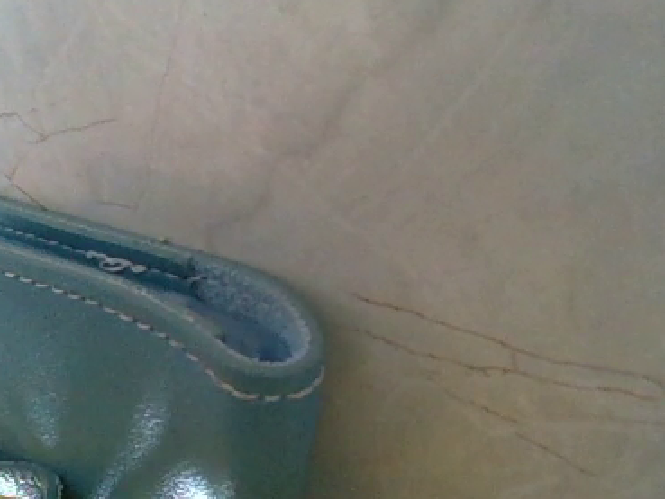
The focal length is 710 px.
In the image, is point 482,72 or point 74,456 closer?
point 482,72

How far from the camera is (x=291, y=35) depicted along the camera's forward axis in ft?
0.23

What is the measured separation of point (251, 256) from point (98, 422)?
0.03m

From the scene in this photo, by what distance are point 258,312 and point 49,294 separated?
1.06 inches

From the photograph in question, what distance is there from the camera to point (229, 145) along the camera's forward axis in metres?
0.08

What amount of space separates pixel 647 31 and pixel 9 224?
0.293 ft

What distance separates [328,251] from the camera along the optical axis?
0.250 ft

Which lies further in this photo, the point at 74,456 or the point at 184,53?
the point at 74,456

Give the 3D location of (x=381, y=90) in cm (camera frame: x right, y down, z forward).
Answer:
(0.4, -1.4, 6.6)

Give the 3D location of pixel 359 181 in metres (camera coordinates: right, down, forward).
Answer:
(0.002, -0.007, 0.071)

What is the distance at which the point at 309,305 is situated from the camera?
81mm

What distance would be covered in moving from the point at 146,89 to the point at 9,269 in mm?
29

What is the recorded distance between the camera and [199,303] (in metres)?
0.08

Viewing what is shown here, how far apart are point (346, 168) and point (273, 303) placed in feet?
0.06

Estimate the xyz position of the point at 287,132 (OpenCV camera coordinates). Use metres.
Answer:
(-0.005, -0.012, 0.073)

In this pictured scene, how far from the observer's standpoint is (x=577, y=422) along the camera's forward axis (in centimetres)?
6.7

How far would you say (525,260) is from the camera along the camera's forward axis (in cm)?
6.4

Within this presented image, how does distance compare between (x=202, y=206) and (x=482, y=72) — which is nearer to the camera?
(x=482, y=72)

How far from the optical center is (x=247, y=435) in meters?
0.07

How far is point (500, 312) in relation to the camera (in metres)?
0.07
